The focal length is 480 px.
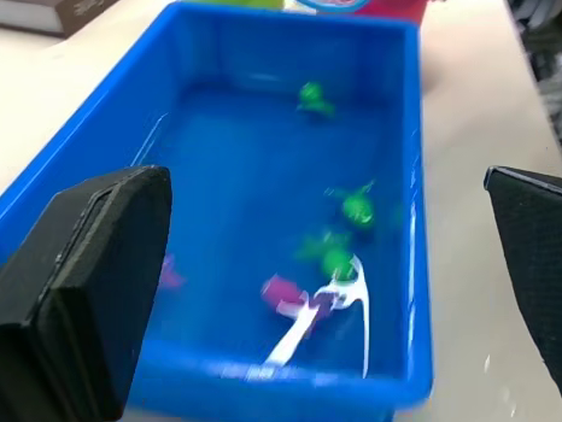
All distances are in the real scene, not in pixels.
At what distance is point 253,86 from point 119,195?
326mm

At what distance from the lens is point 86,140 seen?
0.858 ft

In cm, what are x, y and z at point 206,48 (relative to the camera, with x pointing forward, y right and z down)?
(36.9, -5.9, -12.7)

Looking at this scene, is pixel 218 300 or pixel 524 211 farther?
pixel 218 300

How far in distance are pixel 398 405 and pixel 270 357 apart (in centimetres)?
7.8

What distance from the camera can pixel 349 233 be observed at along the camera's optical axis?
0.27 metres

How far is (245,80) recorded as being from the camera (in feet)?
1.25

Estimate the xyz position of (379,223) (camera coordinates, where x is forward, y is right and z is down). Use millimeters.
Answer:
(278, 57, 7)

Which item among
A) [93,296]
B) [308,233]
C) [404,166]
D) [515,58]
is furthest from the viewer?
[515,58]

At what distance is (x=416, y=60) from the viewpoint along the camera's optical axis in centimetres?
28.7

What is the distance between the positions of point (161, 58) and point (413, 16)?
7.75 inches

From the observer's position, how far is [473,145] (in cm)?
35.8

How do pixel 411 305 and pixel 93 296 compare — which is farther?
pixel 411 305

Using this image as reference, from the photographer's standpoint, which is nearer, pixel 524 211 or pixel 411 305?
pixel 524 211

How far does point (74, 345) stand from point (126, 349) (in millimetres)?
11

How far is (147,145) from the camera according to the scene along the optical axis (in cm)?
33.9

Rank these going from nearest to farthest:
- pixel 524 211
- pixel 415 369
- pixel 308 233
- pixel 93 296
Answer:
pixel 93 296 → pixel 524 211 → pixel 415 369 → pixel 308 233

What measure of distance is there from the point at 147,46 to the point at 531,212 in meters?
0.29

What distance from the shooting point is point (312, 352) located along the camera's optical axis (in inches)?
8.89

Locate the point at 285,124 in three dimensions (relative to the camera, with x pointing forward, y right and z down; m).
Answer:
(0.358, 0.003, -0.066)

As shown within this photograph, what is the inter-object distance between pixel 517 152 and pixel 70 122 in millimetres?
312

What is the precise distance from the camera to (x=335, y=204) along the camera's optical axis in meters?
0.29

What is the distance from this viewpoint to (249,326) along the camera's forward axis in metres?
0.24
